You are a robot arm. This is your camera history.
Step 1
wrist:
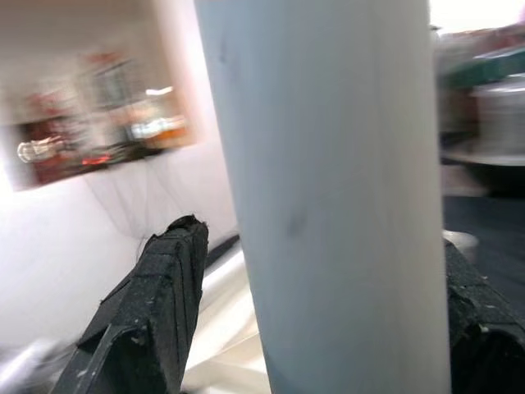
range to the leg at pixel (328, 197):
2.1 inches.
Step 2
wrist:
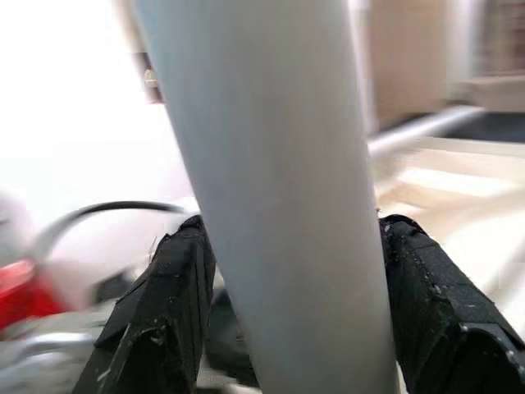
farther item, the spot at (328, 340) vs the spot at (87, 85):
The spot at (87, 85).
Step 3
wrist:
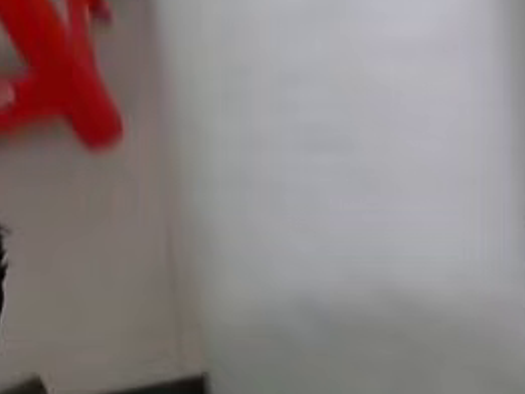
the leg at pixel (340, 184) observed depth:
3.2 inches.
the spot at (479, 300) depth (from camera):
3.2 inches.
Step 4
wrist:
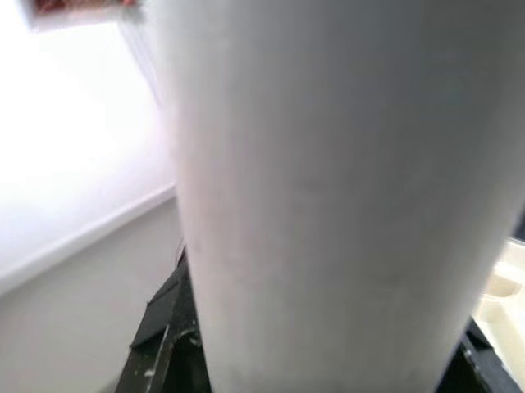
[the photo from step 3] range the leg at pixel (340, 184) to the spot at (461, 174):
0.5 inches.
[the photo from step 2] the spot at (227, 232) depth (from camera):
2.5 inches.
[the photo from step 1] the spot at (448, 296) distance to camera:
2.6 inches.
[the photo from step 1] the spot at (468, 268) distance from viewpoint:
2.8 inches.
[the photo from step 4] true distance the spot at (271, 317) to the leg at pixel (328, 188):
1.0 inches.
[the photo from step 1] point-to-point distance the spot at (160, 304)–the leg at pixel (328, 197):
1.6 inches.
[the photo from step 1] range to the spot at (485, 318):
2.4 inches.
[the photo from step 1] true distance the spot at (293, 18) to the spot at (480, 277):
2.5 inches.
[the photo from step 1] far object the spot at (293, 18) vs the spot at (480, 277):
The spot at (480, 277).
